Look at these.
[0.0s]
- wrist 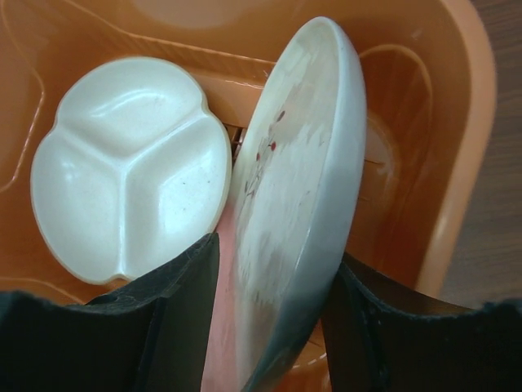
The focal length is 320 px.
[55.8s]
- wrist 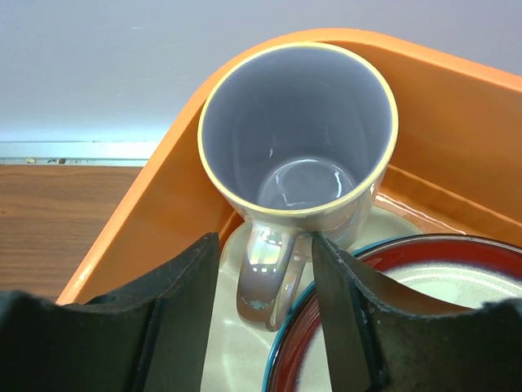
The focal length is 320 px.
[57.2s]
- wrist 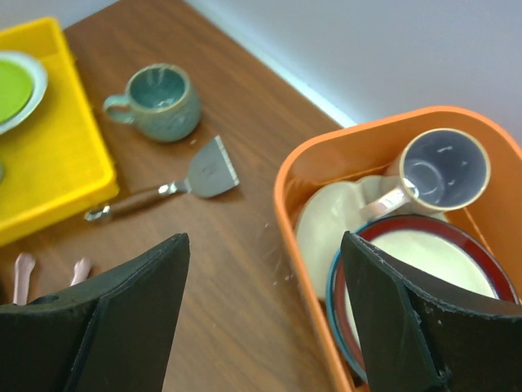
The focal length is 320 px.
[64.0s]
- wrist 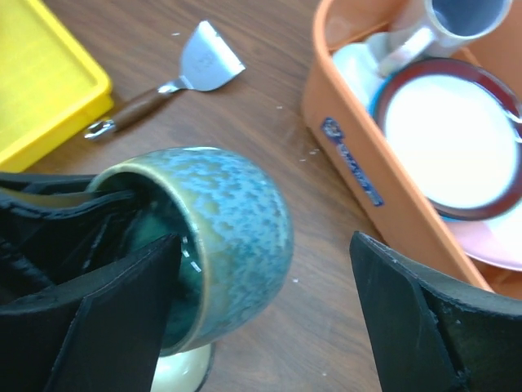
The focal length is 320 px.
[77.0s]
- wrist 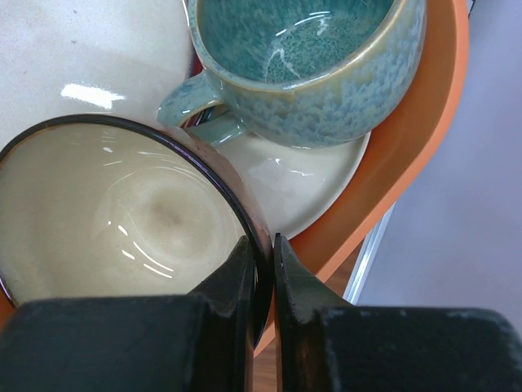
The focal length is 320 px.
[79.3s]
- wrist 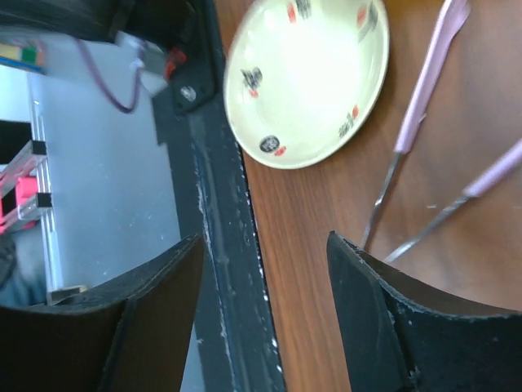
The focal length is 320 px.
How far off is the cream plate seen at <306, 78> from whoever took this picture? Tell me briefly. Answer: Roughly 26.1 cm.
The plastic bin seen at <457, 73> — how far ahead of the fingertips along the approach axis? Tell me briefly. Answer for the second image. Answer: 5.2 cm forward.
